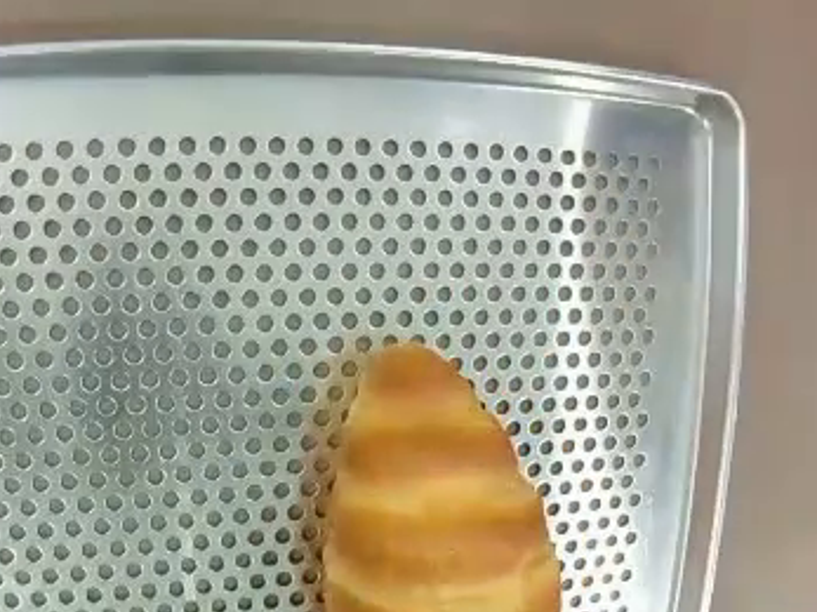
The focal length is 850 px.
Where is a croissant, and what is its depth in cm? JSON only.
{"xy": [434, 568], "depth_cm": 20.9}
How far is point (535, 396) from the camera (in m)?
0.255
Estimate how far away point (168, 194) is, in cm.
21.9
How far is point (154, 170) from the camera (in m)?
0.217
